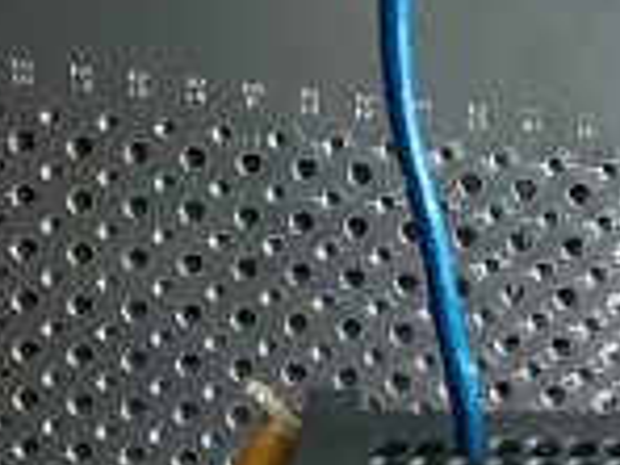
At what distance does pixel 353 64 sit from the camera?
0.45 meters

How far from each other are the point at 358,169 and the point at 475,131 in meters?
0.05

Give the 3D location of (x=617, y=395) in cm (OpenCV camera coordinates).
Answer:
(11.7, 6.3, 47.0)

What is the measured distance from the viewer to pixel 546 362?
0.47 m

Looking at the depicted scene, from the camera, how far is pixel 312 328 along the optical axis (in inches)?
18.80

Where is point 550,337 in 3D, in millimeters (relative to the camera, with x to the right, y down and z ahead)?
(90, 39, 466)

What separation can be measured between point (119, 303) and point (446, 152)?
0.441ft

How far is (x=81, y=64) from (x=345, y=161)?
0.319 ft

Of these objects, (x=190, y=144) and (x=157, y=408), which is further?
(x=157, y=408)

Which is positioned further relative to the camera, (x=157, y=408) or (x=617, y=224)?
(x=157, y=408)

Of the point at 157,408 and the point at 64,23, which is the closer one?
the point at 64,23

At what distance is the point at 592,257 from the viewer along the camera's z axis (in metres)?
0.46

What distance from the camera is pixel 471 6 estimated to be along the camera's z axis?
0.44 m

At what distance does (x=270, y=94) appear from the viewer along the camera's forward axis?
0.46 meters

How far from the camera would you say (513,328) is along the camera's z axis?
0.47 meters

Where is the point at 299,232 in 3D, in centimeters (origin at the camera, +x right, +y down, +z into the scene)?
(-0.4, 0.0, 46.8)

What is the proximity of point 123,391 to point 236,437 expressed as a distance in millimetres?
46

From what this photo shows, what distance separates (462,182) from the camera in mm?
457

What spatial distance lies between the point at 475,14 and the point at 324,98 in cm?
6.1

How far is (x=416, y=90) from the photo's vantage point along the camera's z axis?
448 mm
